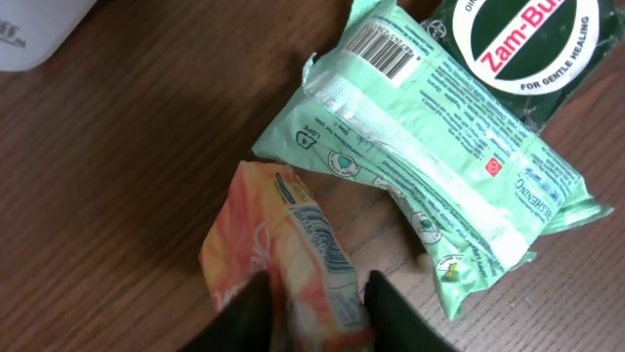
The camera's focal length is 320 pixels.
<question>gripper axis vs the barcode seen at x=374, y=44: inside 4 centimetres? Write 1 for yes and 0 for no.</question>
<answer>0</answer>
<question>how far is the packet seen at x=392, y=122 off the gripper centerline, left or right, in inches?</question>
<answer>About 1 inch right.</answer>
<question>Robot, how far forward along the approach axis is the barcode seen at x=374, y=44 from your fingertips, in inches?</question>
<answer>2 inches along the approach axis.</answer>
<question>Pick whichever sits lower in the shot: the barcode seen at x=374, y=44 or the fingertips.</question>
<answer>In the shot, the fingertips appear lower than the barcode seen at x=374, y=44.</answer>
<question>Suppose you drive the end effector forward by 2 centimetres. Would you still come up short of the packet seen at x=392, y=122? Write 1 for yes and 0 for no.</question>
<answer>1</answer>
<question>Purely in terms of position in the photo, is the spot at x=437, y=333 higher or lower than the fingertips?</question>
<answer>The spot at x=437, y=333 is lower in the photo.</answer>
